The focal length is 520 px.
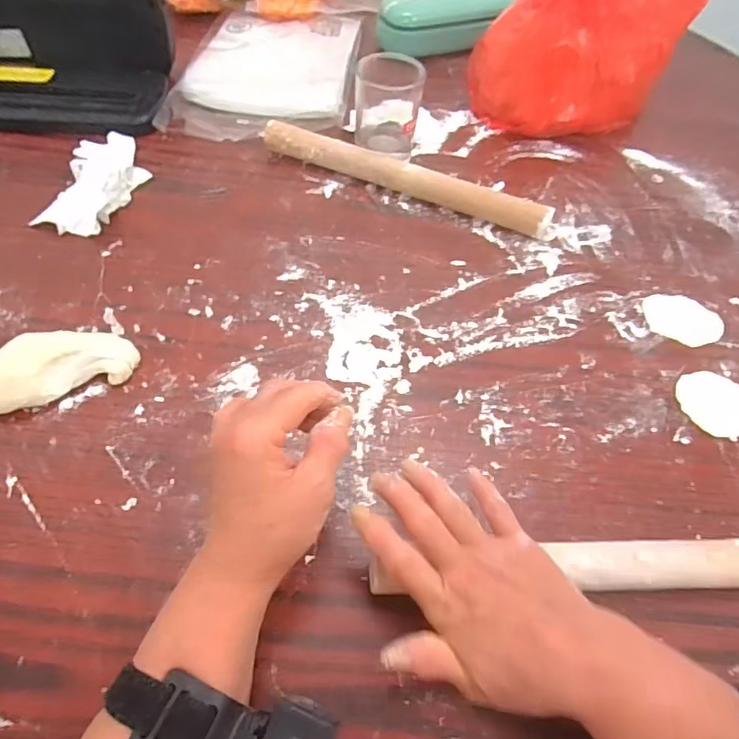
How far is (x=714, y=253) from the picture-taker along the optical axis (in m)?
0.522

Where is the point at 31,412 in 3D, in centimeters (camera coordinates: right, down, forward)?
(-24.0, 3.2, 36.3)

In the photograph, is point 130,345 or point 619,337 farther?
point 619,337

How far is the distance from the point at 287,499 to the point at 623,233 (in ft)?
1.470

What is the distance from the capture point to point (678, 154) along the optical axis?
0.638m

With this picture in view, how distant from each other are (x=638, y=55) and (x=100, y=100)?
22.44 inches

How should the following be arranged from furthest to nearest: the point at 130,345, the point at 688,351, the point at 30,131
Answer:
the point at 30,131 > the point at 688,351 > the point at 130,345

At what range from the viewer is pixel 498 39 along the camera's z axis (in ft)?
1.968

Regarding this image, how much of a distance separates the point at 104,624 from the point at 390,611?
168mm

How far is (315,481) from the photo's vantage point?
0.262 metres

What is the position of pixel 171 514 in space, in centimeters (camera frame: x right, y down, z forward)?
(-13.0, 9.5, 32.6)

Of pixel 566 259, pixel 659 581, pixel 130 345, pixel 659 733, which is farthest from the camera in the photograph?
pixel 566 259

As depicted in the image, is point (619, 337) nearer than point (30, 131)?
Yes

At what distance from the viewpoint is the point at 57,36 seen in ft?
2.000

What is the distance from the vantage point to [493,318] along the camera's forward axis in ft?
1.472

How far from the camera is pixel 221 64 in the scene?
0.645 metres

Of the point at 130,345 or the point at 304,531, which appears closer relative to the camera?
the point at 304,531

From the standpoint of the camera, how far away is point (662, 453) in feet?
1.245

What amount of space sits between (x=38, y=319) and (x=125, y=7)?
0.389 m

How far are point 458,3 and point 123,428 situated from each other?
26.68 inches

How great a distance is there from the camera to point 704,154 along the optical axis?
630mm

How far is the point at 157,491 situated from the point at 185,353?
0.115m

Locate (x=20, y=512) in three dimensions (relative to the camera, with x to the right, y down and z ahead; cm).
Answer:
(-22.3, 9.2, 31.9)
